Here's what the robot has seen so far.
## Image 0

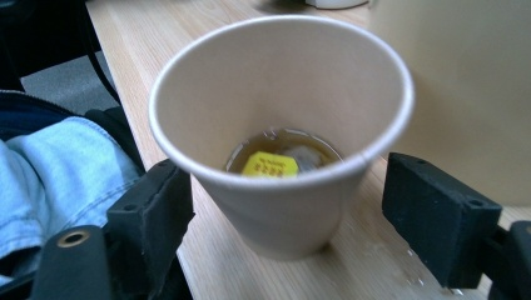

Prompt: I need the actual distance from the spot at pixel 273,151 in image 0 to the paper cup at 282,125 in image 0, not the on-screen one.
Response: 14 mm

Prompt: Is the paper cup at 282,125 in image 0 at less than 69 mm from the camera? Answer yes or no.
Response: no

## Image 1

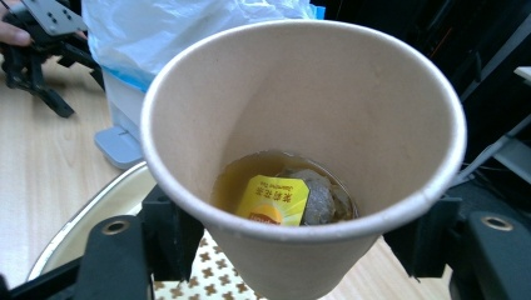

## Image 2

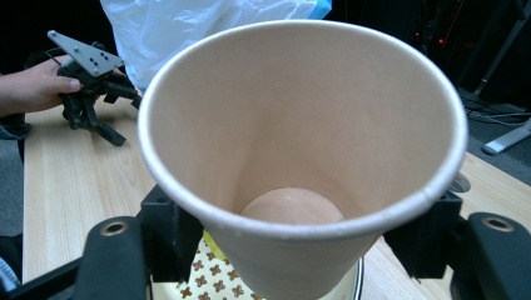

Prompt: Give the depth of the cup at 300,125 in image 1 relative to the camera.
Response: 119 mm

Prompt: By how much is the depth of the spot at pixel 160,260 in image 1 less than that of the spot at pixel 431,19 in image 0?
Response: 21 mm

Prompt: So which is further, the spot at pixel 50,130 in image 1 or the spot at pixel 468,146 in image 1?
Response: the spot at pixel 468,146 in image 1

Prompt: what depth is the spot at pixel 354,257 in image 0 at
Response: 122 mm

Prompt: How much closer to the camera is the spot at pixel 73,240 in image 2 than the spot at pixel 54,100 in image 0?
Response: 1028 mm

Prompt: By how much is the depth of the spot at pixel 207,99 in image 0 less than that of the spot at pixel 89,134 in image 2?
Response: 361 mm

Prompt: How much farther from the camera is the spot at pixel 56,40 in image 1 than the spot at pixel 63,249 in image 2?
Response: 61 mm

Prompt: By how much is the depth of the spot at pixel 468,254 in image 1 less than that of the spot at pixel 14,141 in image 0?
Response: 205 mm

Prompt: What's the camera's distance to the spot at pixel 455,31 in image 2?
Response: 1723 mm

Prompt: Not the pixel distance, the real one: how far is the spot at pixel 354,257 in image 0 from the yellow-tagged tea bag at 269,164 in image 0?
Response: 62 mm

